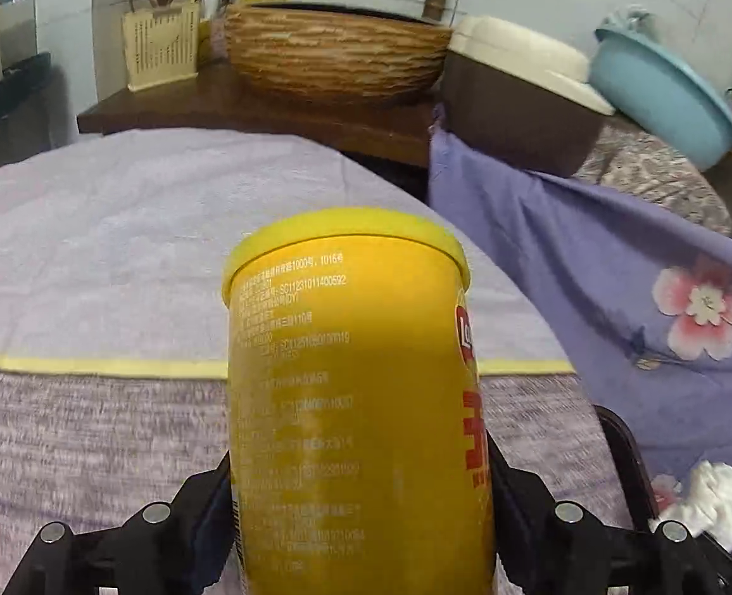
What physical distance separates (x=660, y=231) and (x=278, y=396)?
0.520 m

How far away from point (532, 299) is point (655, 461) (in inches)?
14.91

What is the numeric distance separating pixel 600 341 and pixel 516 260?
0.594 ft

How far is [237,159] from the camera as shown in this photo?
1.165 feet

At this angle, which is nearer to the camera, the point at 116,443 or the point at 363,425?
the point at 363,425

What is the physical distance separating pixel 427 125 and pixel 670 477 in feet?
2.309

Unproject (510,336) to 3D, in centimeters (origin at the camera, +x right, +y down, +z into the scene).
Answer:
(10.2, 2.6, 26.2)

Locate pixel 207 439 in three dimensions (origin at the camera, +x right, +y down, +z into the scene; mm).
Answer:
(-80, 69, 174)

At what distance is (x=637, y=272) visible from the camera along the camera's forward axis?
1.460 ft

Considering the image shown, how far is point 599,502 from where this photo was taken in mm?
181

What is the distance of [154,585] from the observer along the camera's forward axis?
0.159 feet

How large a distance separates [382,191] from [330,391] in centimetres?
30.7

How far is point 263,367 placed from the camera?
0.082 meters

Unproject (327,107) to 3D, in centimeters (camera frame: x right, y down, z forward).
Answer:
(-5.3, -27.1, 50.6)

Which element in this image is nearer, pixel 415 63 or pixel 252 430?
pixel 252 430

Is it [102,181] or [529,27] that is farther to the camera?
[529,27]

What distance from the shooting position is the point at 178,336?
0.693ft

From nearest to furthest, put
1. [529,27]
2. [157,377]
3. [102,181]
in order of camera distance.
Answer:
[157,377], [102,181], [529,27]

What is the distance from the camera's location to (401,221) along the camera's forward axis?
94 mm

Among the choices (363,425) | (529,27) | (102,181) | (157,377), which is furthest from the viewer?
(529,27)

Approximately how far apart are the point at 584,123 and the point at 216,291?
46.2 cm

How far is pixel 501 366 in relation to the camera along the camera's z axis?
0.242 meters

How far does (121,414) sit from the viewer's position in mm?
170
